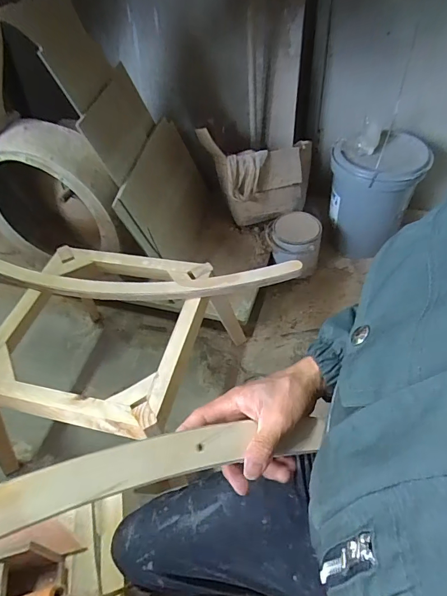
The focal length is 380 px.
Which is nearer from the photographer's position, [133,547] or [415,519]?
[415,519]

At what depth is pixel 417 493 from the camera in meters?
0.144

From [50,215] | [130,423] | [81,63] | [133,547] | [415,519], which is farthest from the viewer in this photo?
[50,215]

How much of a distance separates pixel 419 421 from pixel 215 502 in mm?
422

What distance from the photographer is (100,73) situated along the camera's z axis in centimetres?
112.4

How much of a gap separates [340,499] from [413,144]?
1.563 metres

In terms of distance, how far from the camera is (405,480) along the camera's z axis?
15.0 centimetres

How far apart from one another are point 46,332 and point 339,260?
1157 mm

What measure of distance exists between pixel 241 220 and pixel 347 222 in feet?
1.441

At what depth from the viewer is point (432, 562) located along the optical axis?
0.129 meters

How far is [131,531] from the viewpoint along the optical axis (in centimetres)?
51.5

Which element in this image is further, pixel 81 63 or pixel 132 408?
pixel 81 63

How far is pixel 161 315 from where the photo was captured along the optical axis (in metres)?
1.409

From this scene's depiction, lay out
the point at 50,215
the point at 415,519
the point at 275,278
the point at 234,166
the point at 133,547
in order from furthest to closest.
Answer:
1. the point at 50,215
2. the point at 234,166
3. the point at 275,278
4. the point at 133,547
5. the point at 415,519

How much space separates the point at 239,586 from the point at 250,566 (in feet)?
0.131

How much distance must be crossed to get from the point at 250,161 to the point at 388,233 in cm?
68.7

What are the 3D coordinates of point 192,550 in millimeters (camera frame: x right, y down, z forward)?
(-39, 320, 488)

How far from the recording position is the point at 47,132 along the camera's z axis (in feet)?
3.475

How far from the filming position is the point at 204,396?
118.1 centimetres

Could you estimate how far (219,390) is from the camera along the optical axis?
3.963 feet

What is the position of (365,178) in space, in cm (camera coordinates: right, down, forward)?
(49.1, -41.2, 133.1)

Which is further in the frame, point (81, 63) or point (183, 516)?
point (81, 63)

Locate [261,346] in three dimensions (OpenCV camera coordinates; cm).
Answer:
(12.8, 16.4, 130.1)
